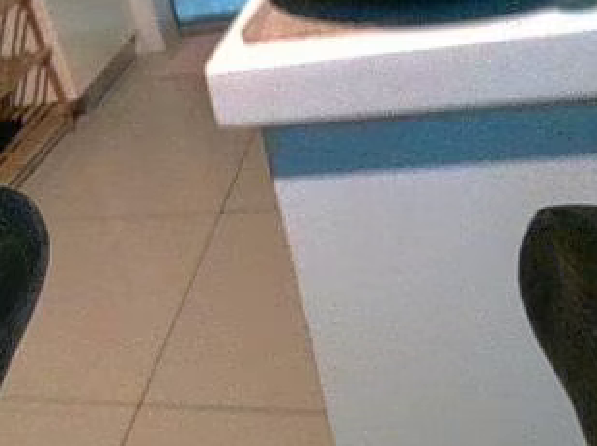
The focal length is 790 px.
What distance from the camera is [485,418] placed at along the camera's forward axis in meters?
0.518

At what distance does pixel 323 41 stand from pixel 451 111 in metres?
0.071

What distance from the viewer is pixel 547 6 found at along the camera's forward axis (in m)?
0.368

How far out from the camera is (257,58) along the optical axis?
1.272 feet

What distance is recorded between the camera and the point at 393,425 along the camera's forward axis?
539mm

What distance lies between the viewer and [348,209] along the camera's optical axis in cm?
43.7

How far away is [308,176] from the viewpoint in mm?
427

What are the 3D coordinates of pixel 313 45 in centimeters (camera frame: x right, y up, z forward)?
(0.7, 8.7, 38.5)

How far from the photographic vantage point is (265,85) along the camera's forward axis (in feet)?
1.261

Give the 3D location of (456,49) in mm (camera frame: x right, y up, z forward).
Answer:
(71, 79, 359)

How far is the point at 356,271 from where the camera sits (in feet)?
1.520

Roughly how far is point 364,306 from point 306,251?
0.164 ft

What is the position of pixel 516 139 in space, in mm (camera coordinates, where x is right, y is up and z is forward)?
(106, 41, 393)

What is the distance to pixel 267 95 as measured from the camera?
38.7cm

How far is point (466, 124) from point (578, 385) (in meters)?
0.308
